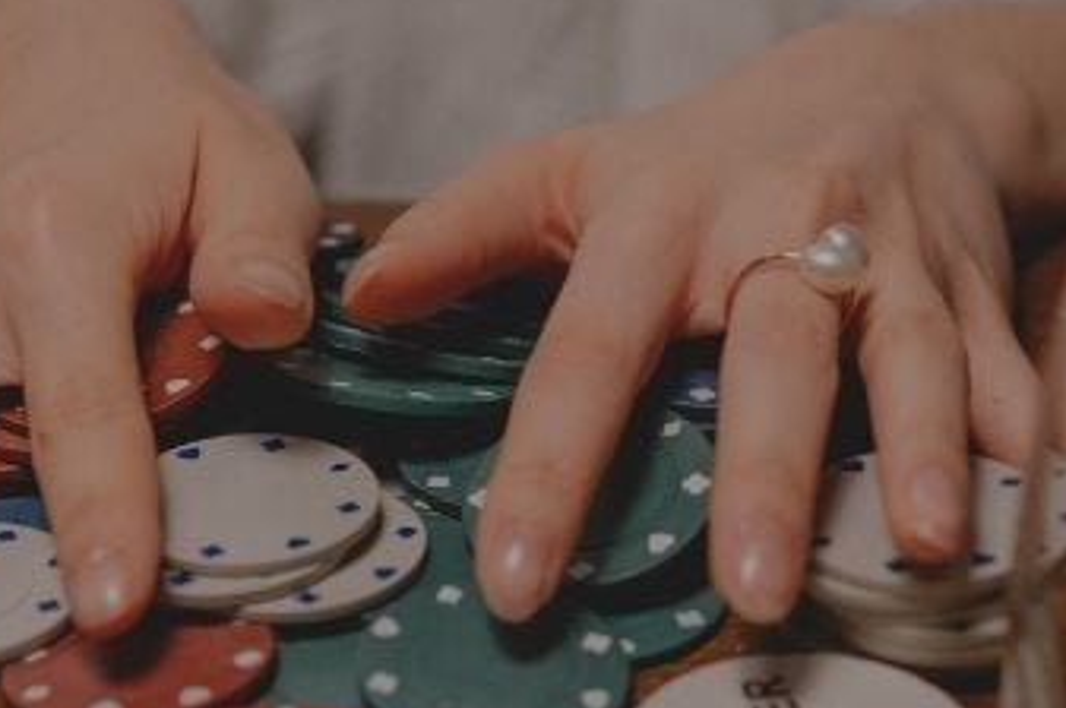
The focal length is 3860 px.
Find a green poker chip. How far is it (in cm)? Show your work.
Location: (488, 671)
Endpoints: (362, 636), (627, 703)
Apparent span = sqrt((627 - 362)**2 + (703 - 636)**2) = 273 px
Actual span ~ 3.9 cm
Distance from the camera = focal length * actual span / apparent span = 3860 * 3.9 / 273 = 55.1 cm
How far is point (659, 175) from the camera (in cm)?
63.6
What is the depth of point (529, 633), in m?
0.562
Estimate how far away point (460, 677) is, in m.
0.552
